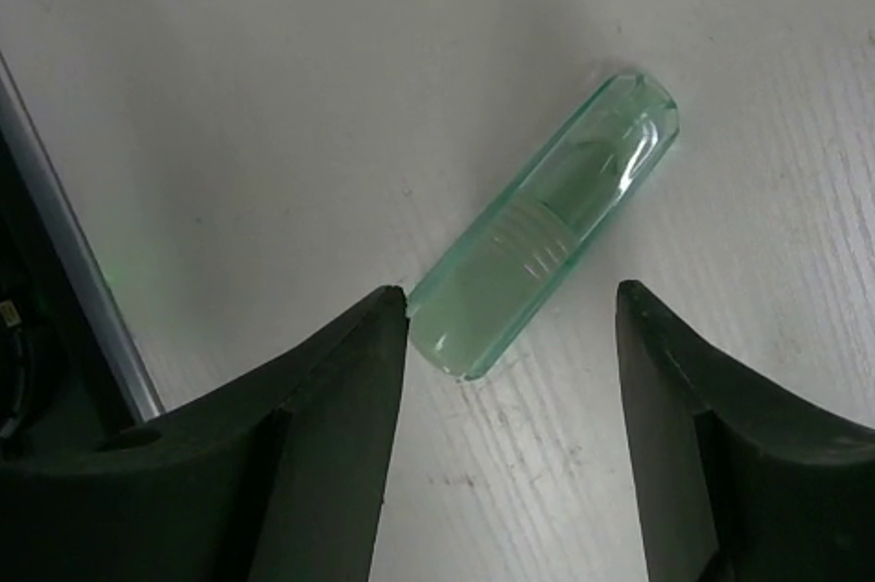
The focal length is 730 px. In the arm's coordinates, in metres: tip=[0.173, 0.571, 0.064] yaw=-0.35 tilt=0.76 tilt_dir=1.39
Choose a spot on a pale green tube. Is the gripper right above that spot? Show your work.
Pale green tube: pixel (514, 255)
Going straight down, the gripper lands at: (527, 276)
Gap right in the picture ≈ -0.003 m
Gap up in the picture ≈ 0.005 m
Picture right, in the arm's axes = (cos(yaw), sin(yaw)) = (cos(-0.35), sin(-0.35)) = (0.939, -0.343)
Picture up, in the arm's axes = (-sin(yaw), cos(yaw)) = (0.343, 0.939)
Move = gap right * picture right + gap up * picture up = -0.003 * (0.939, -0.343) + 0.005 * (0.343, 0.939) = (-0.001, 0.006) m
Goal = tip + move = (0.173, 0.571) + (-0.001, 0.006) = (0.172, 0.577) m
Distance to move = sqrt((-0.001)^2 + 0.006^2) = 0.006 m
Lined up (within 0.02 m)? 0.006 < 0.02, so yes
